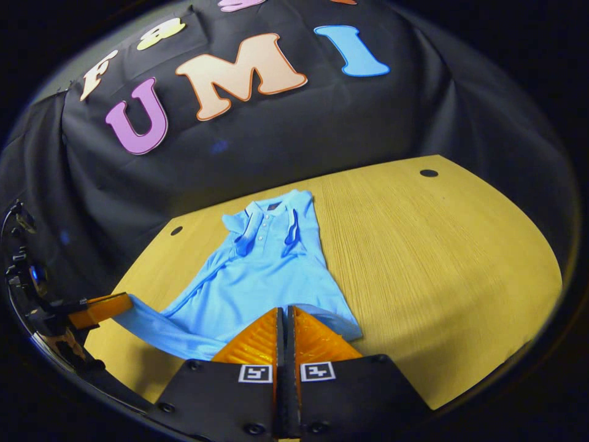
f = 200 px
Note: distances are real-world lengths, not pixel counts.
The distance of the spot at pixel (191,311) from the spot at pixel (379,234) is about 0.381 m.
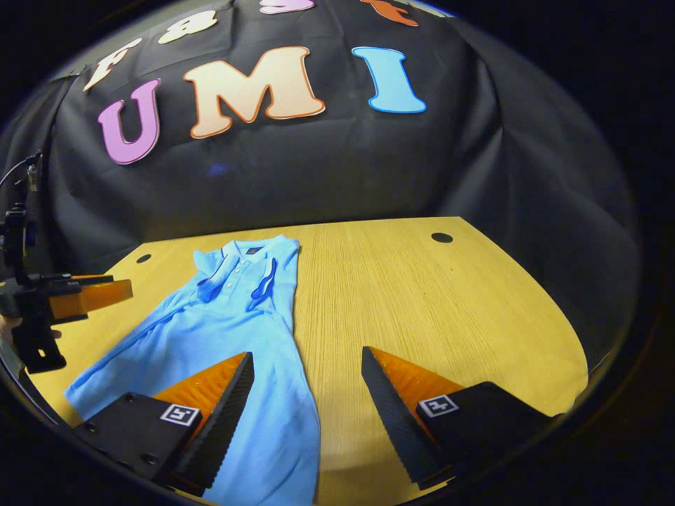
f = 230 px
The distance of the spot at pixel (445,195) from the spot at pixel (149,218) is about 0.954 m.
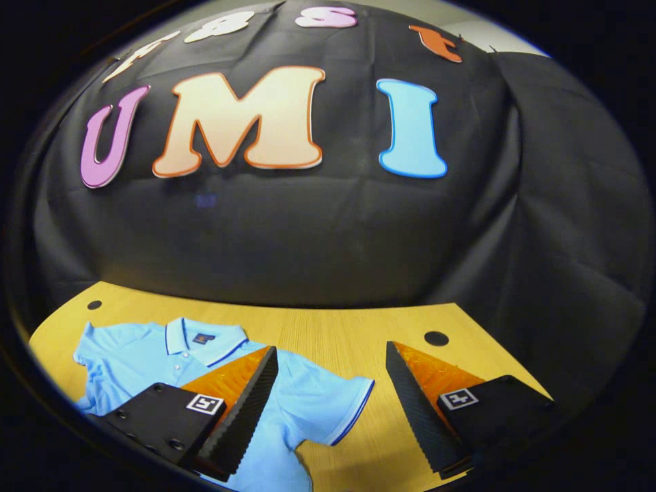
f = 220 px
The distance of the spot at pixel (396,269) from the spot at pixel (148,253) is about 0.599 m.
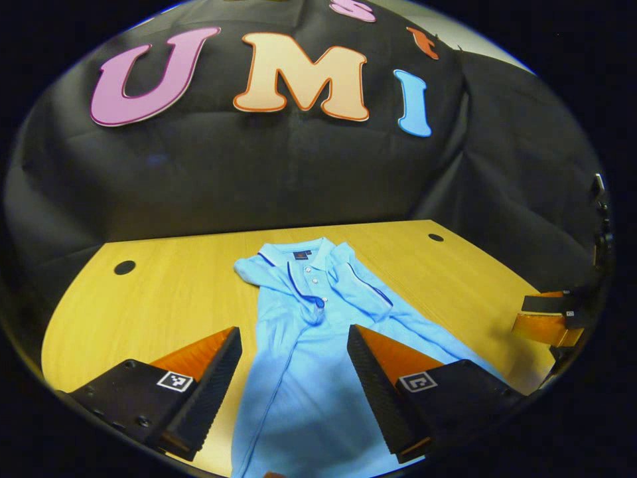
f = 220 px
The distance of the spot at pixel (188,261) from the spot at pixel (322,326) is about 0.288 m.
